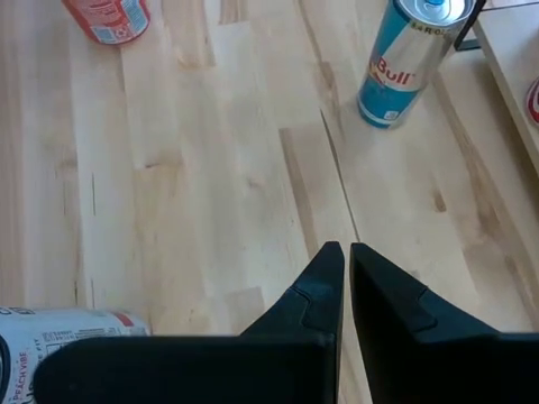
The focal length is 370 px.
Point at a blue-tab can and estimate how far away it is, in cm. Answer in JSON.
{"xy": [422, 24], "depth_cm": 22.5}
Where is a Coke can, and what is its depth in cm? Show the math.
Location: (112, 20)
Endpoints: (78, 22), (148, 22)
Size in the image = 148 - 78 = 70 px
Physical size ~ 6.1 cm
Depth = focal length * physical size / size in the image = 370 * 6.1 / 70 = 32.2 cm
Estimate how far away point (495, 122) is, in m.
0.360
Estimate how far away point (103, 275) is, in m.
0.289
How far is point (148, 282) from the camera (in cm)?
29.0
